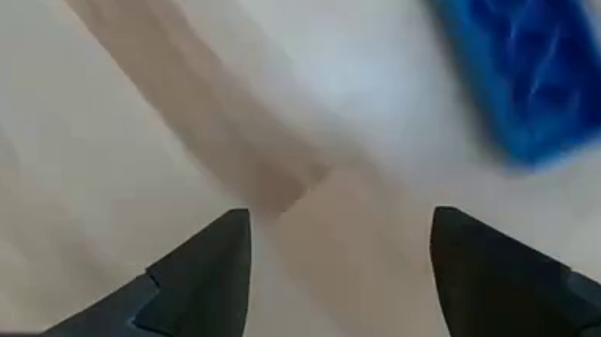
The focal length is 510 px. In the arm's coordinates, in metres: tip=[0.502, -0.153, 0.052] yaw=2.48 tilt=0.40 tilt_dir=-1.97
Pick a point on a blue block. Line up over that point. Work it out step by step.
Blue block: at (528, 39)
Going straight down, the gripper lands at: (344, 209)
Offset right in the image ≈ 0.049 m
Offset up in the image ≈ 0.047 m
Image right, in the arm's axes = (cos(yaw), sin(yaw)) = (cos(2.48), sin(2.48)) = (-0.789, 0.614)
Image up, in the arm's axes = (-sin(yaw), cos(yaw)) = (-0.614, -0.789)
Move = offset right · image right + offset up · image up = 0.049 · (-0.789, 0.614) + 0.047 · (-0.614, -0.789) = (-0.068, -0.007) m
New position = tip + move = (0.502, -0.153) + (-0.068, -0.007) = (0.434, -0.160) m
Distance to move = √((-0.068)² + (-0.007)²) = 0.068 m
Lined up to begin with (within 0.02 m)? 0.068 ≥ 0.02, so no
